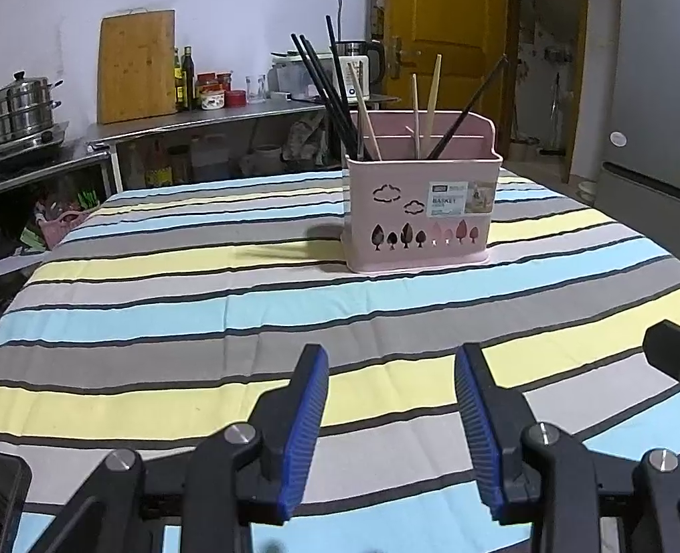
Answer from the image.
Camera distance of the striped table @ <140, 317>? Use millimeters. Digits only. 326
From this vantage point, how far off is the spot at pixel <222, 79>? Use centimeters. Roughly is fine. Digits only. 153
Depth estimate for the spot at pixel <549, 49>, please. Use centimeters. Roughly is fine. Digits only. 329
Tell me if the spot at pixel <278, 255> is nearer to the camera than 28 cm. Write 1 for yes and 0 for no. 0
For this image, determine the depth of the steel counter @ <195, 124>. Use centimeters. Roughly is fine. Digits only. 117
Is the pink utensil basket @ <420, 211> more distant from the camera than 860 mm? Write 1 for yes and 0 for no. 0
